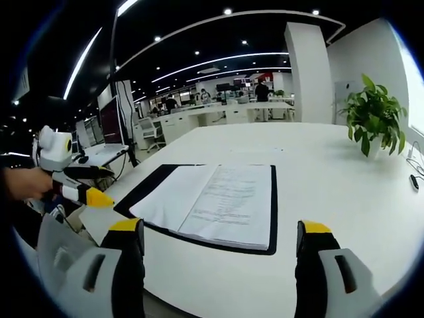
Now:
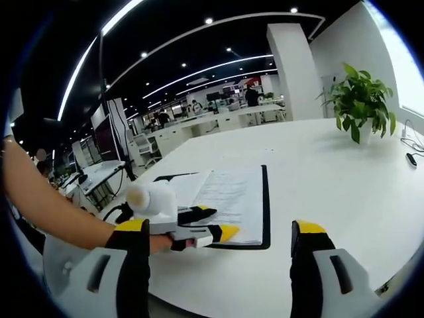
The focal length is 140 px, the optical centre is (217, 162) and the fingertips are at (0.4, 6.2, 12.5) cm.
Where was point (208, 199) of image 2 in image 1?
[214, 194]
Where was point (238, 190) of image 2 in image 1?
[246, 189]
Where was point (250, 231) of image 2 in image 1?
[257, 234]
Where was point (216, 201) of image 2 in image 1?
[222, 198]
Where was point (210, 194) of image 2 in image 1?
[217, 189]
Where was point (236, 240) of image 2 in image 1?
[243, 243]
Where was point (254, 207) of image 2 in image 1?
[261, 208]
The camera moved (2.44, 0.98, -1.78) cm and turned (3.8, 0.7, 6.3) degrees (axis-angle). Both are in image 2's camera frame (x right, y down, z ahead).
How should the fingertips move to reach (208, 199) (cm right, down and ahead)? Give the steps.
In image 1: (214, 194)
Lens distortion: small
Without the rotation = (214, 194) rotated by (-3.8, -0.7, -6.3) degrees = (216, 204)
Parallax in x = 216 - 208 = 8 px, too small to triangulate
Estimated depth: about 37.1 cm
Right of the camera = (x - centre x) * depth / focal length = (208 - 217) * 37.1 / 140 = -2.4 cm
Down from the camera = (y - centre y) * depth / focal length = (199 - 162) * 37.1 / 140 = 9.8 cm
From the fingertips = (right, down, depth) - fingertips = (-2.4, 9.8, 37.1) - (0.4, 6.2, 12.5) = (-2.8, 3.6, 24.6) cm
Would the fingertips close on that exact spot? no
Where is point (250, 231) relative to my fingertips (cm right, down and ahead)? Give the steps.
In image 1: (257, 234)
Lens distortion: too large to triangulate
Estimated depth: about 23.4 cm
Right of the camera: about 6.2 cm
Down from the camera: about 13.0 cm
From the fingertips = (right, down, depth) - fingertips = (6.2, 13.0, 23.4) - (0.4, 6.2, 12.5) = (5.8, 6.8, 10.9) cm
Would the fingertips close on that exact spot? no
